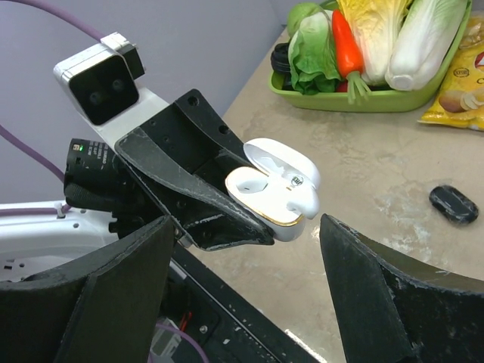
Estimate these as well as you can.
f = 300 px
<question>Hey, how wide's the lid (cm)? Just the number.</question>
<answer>1.8</answer>
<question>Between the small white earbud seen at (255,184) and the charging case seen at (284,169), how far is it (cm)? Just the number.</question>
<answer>1.8</answer>
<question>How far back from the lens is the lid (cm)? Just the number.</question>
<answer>16.8</answer>
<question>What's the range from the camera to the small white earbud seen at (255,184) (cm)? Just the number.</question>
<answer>17.1</answer>
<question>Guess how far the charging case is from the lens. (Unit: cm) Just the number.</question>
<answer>16.9</answer>
